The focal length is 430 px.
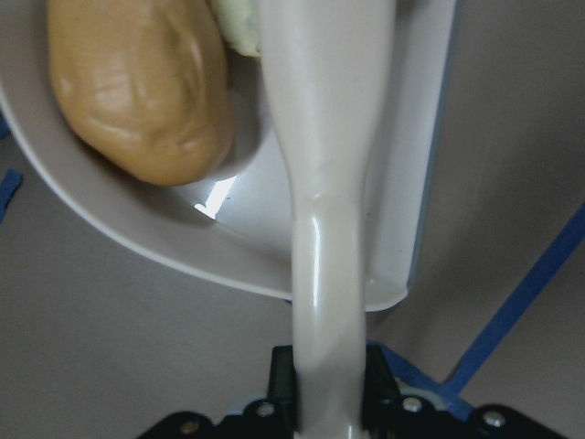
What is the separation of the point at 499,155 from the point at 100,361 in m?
0.234

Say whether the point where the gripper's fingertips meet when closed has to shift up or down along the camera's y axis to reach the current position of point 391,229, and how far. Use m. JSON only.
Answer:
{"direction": "up", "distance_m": 0.053}

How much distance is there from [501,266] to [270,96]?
0.468 feet

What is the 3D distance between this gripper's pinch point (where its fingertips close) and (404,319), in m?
0.070

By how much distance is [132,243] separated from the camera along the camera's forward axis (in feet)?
0.550

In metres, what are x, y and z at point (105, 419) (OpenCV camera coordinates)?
(-0.106, 0.112, 0.238)

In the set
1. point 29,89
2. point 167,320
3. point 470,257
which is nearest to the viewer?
point 29,89

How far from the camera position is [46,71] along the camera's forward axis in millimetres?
167

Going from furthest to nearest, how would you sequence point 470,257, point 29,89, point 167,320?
point 167,320 > point 470,257 > point 29,89

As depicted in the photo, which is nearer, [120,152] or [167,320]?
[120,152]

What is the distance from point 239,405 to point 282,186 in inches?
4.59

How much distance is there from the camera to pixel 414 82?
20.0 cm

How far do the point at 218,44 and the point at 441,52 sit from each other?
103mm

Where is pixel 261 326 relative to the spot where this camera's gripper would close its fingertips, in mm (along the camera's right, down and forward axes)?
(-29, -1, 62)

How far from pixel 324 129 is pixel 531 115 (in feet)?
0.404

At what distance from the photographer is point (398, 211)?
208 mm

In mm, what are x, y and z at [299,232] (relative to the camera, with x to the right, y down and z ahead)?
(2, 4, 137)

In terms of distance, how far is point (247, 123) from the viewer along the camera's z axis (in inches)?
8.23

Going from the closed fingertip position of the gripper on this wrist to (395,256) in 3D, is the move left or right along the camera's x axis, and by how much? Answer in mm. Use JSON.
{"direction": "right", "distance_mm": 38}

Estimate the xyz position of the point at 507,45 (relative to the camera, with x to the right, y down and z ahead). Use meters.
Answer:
(0.098, -0.080, 0.194)

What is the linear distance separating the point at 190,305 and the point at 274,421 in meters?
0.127

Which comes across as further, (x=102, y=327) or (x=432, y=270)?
(x=102, y=327)

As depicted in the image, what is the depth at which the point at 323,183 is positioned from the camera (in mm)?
132

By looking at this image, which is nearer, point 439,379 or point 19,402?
point 439,379

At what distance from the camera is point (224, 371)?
227 millimetres

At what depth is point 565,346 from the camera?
207 mm

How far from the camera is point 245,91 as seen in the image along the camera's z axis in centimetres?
20.7
